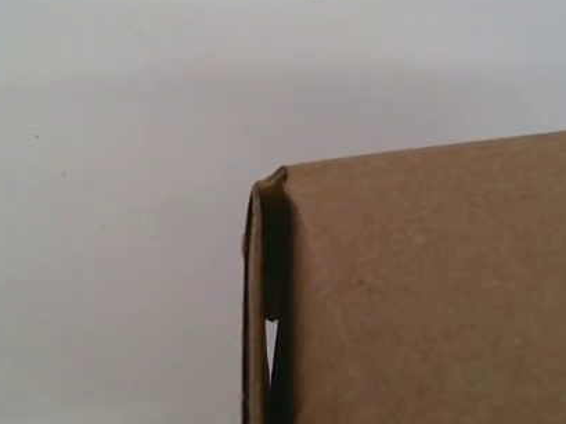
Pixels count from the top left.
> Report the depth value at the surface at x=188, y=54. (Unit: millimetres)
293 mm
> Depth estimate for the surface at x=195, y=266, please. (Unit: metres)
0.237 m
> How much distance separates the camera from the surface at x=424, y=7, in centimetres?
35.9 cm
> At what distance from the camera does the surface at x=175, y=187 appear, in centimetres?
25.3 cm
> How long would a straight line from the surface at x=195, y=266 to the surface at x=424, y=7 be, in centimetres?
23.5 cm
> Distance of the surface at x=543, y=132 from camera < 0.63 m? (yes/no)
Yes
